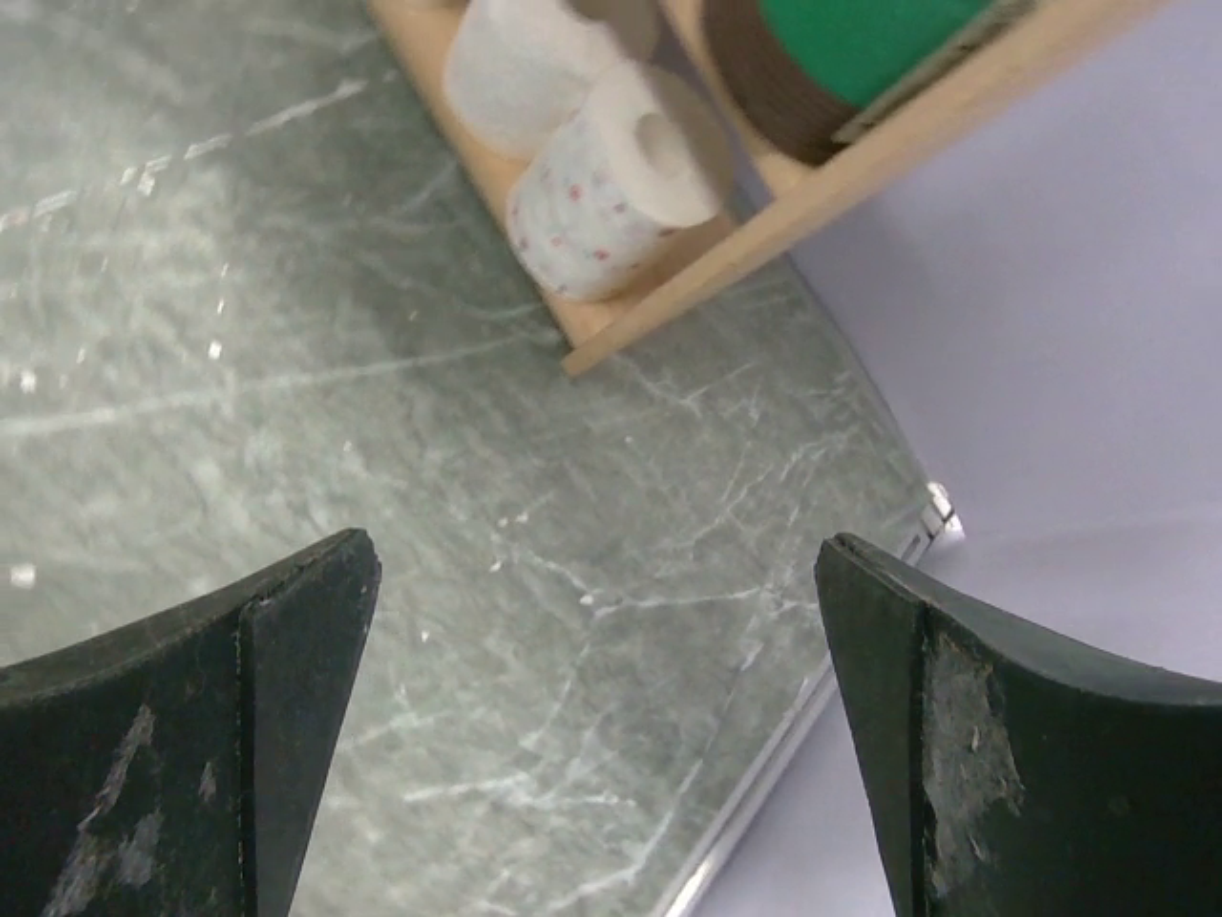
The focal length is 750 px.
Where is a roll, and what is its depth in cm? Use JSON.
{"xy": [638, 167], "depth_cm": 43.3}
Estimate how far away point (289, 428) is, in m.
0.475
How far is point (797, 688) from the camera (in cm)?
64.1
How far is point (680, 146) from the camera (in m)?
0.458
